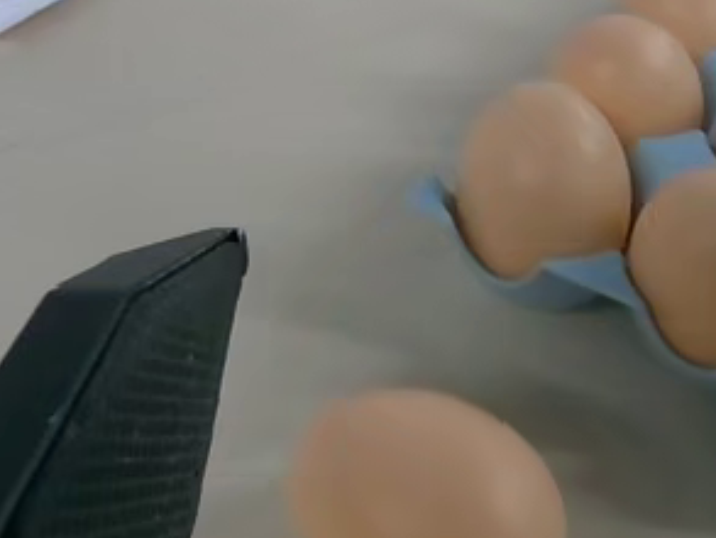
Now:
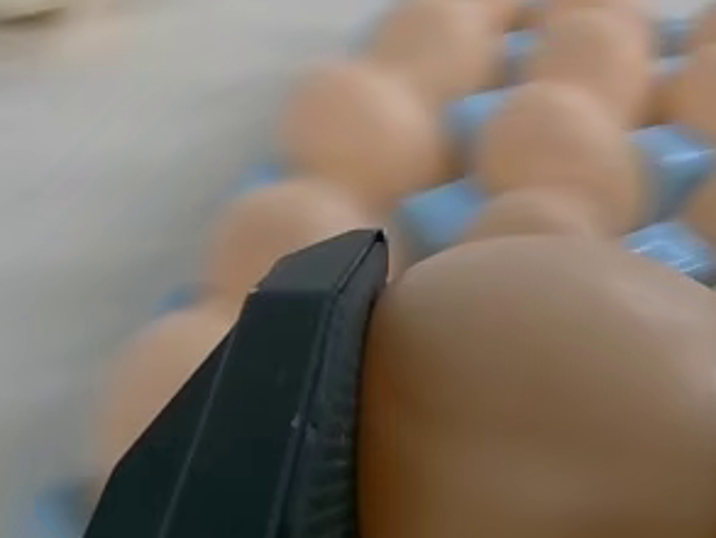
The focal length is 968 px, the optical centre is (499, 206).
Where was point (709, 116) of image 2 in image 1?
out of view
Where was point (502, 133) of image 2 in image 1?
out of view
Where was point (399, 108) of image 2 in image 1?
out of view
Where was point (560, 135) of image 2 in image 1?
out of view
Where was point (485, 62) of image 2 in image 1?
out of view
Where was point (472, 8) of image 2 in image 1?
out of view
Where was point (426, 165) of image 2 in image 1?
out of view
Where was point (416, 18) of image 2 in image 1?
out of view
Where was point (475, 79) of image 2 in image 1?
out of view
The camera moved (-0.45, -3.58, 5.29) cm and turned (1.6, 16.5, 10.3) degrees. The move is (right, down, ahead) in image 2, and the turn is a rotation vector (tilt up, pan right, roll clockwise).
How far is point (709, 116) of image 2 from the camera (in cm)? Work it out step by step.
Match in image 1: out of view, so can't triangulate
Estimated depth: about 25.7 cm
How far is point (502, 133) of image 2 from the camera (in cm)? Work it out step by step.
Match in image 1: out of view, so can't triangulate
Estimated depth: about 22.4 cm
